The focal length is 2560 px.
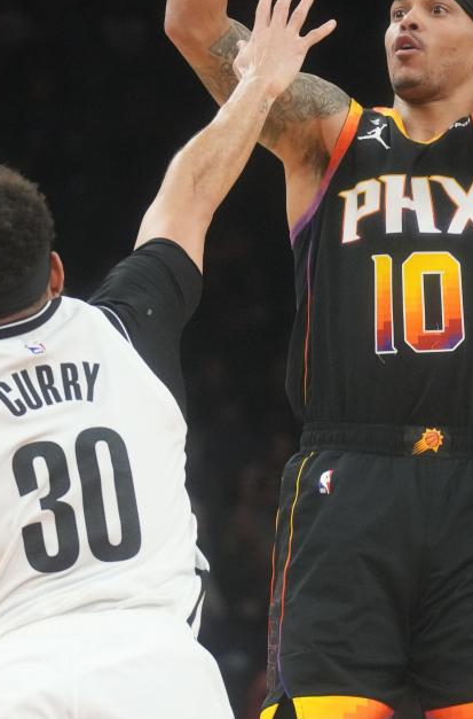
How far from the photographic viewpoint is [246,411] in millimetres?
18598

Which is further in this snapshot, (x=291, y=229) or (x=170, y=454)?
(x=291, y=229)

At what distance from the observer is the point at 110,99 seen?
68.2 ft

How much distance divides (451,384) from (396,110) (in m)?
0.85

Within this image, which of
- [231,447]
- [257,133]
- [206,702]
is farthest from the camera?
[231,447]

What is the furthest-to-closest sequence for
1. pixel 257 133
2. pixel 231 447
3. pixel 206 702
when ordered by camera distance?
pixel 231 447 → pixel 257 133 → pixel 206 702

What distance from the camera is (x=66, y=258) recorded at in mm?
19420

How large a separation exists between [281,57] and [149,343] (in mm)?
1017

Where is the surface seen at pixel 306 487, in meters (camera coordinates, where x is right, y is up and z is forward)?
(0.17, -0.31, 6.28)

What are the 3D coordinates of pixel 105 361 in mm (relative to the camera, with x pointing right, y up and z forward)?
(-266, -5, 5247)

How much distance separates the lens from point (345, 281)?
20.9ft

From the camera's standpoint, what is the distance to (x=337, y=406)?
6.34 m

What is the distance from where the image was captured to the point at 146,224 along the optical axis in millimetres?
5767

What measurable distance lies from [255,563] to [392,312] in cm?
1007

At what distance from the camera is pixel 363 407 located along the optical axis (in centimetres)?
630

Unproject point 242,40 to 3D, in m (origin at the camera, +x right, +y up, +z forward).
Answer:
(0.02, 0.80, 6.52)

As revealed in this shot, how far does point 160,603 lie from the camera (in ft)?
16.7

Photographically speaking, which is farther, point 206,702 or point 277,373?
point 277,373

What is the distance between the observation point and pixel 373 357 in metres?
6.29

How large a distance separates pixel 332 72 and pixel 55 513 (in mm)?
16480

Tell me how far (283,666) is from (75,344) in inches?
48.7

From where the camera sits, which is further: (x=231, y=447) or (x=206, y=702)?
(x=231, y=447)

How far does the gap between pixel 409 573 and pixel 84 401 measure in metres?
1.27
